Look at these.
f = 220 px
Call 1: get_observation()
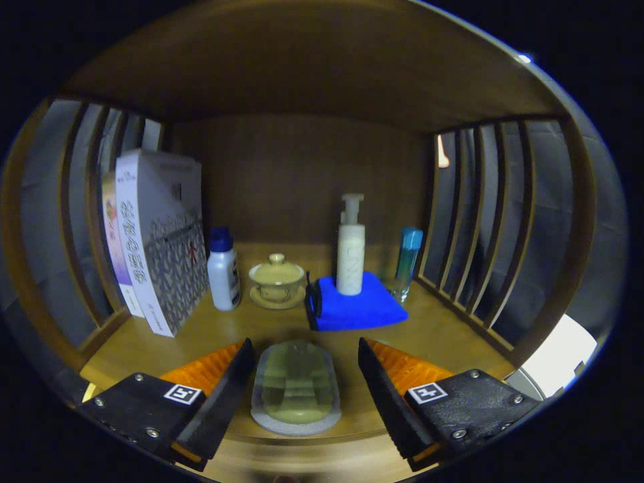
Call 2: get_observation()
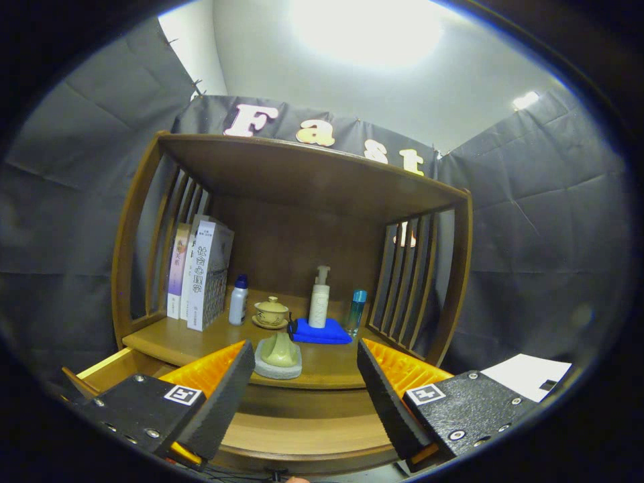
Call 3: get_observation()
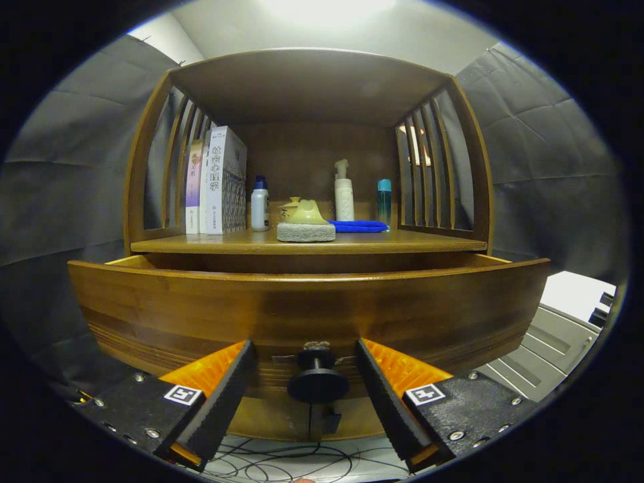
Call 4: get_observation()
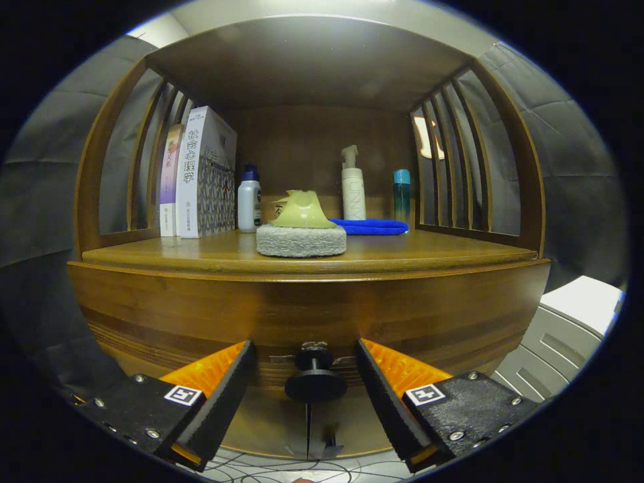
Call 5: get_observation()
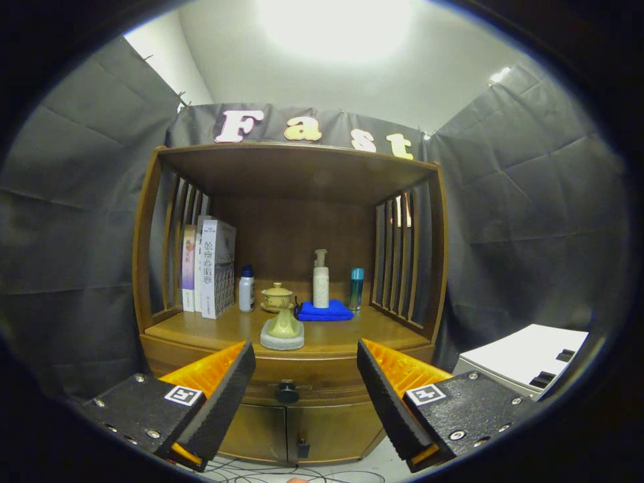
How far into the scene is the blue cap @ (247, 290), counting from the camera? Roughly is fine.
20 inches
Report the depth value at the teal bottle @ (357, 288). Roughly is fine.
23 inches
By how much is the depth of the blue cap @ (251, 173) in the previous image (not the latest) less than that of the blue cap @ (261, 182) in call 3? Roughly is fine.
4 inches
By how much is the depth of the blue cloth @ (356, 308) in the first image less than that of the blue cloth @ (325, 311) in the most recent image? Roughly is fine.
8 inches
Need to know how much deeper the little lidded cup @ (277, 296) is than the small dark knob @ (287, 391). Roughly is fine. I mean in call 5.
10 inches
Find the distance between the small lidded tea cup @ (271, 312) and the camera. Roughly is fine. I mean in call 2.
18 inches
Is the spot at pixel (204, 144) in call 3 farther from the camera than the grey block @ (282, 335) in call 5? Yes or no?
Yes
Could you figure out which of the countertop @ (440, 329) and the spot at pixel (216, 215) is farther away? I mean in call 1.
The spot at pixel (216, 215)
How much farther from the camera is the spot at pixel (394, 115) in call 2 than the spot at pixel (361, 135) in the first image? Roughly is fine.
39 inches
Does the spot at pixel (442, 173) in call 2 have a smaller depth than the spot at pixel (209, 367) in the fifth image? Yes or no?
No
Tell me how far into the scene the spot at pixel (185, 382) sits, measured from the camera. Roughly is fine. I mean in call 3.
3 inches
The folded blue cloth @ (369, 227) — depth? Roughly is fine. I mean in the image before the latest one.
13 inches
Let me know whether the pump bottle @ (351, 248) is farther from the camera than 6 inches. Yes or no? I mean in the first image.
Yes
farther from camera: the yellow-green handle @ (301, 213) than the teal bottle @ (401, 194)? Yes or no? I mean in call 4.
No
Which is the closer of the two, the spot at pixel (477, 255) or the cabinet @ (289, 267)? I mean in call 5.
The cabinet @ (289, 267)
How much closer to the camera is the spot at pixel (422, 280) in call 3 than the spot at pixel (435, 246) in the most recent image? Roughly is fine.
9 inches
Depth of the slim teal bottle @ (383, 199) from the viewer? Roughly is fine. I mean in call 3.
20 inches
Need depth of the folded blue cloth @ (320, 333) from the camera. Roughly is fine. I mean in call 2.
18 inches
